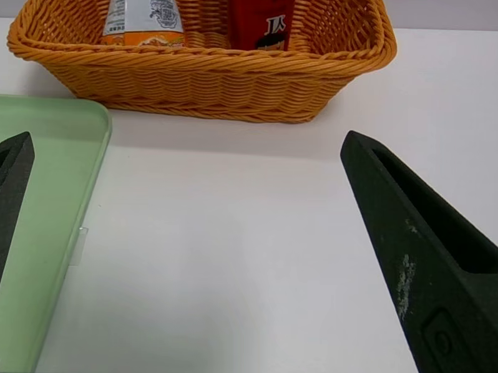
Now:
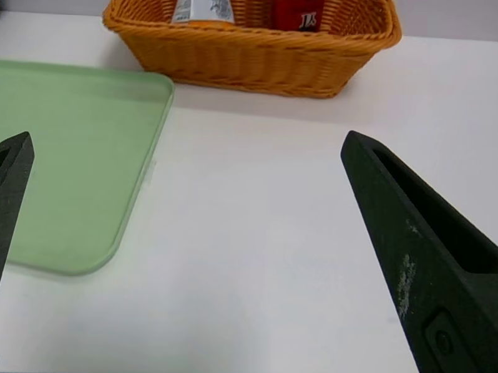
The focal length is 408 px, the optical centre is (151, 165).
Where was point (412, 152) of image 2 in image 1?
hidden
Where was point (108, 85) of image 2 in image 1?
[31, 117]
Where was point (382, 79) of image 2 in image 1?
[367, 89]
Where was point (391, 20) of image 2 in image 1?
[382, 27]
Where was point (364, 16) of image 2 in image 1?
[344, 14]
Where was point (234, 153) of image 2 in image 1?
[190, 209]
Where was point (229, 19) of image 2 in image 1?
[175, 27]
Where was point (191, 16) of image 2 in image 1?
[127, 27]
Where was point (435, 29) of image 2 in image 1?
[426, 19]
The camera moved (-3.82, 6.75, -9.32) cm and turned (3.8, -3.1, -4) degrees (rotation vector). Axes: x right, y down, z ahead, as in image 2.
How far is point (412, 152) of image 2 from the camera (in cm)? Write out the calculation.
Match in image 1: hidden, so can't triangulate
Depth by eye ≈ 38.5 cm
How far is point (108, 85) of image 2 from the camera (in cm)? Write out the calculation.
Match in image 1: (31, 117)
Lens distortion: small
Corrected for the turn = (31, 117) rotated by (-3.8, 3.1, 4) degrees = (58, 137)
Disparity in y = 137 - 85 = 52 px
Pixels from centre = 137 - 165 = -28 px
Depth = (focal length × move down - pixels from centre × move ahead) / disparity = (408 × 6.75 - (-28) × (-9.32)) / 52 = (2754 - 260.96) / 52 = 2493.04 / 52 = 47.9 cm
